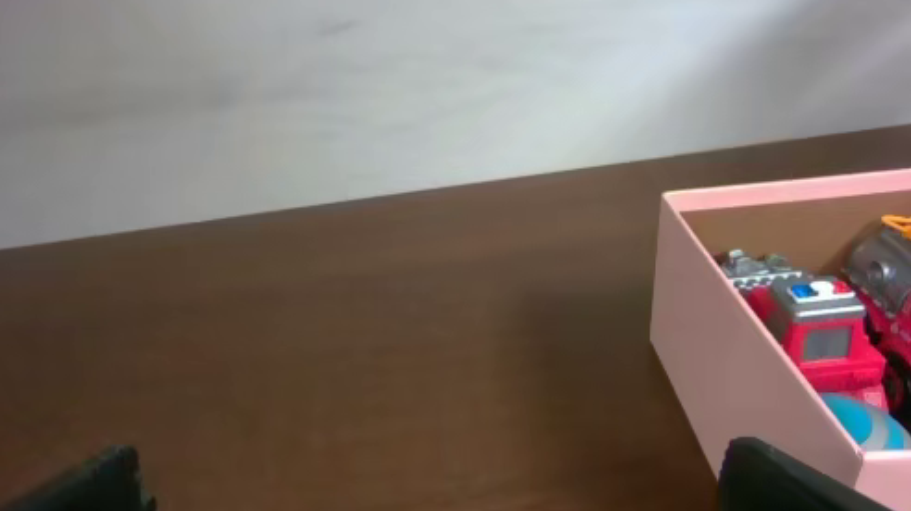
Q1. Lateral shift needed to align the end effector with the toy fire truck located at (810, 308)? Measure in cm.
A1. 17.0cm right, roughly.

Q2. Lateral shift needed to align the end effector with the blue ball? Measure in cm.
A2. 19.0cm right, roughly.

Q3. From the fingertips, how far forward (along the gripper axis) is the blue ball? Measure in cm.
A3. Roughly 12.7cm ahead of the tips.

